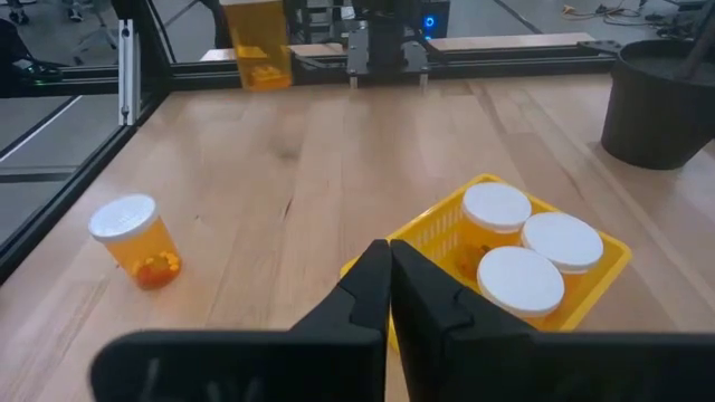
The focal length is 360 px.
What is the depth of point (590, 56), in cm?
57.8
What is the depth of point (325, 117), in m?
0.497
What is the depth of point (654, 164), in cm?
37.6
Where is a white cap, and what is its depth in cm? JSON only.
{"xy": [520, 279], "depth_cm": 20.5}
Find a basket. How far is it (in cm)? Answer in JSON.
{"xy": [430, 233], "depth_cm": 26.8}
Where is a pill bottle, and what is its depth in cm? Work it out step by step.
Pixel: (127, 227)
Edges: (110, 203), (176, 276)
Apparent size = sqrt((176 - 110)^2 + (276 - 203)^2) = 98 px
Real size: about 7.6 cm
Distance from the camera = focal length * real size / apparent size = 360 * 7.6 / 98 = 27.9 cm
